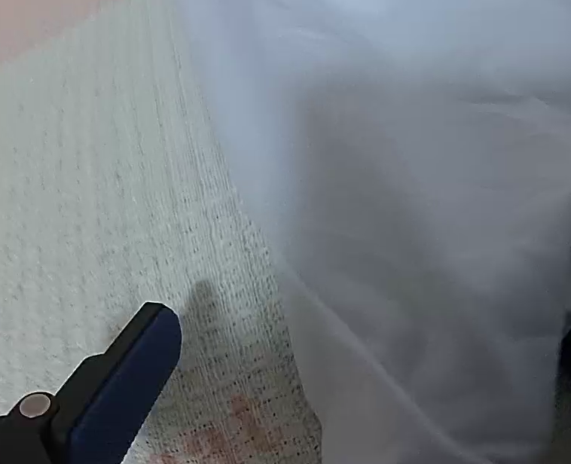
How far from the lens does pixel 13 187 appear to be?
213mm

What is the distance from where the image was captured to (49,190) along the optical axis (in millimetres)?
203

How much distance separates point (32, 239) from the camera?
0.638 feet

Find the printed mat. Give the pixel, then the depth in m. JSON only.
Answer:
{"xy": [74, 184], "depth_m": 0.200}

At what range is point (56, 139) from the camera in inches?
8.54

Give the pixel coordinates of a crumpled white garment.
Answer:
[450,108]

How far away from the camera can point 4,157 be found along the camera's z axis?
8.93 inches

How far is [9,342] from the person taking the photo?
0.177 meters

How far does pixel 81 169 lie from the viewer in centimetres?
20.2
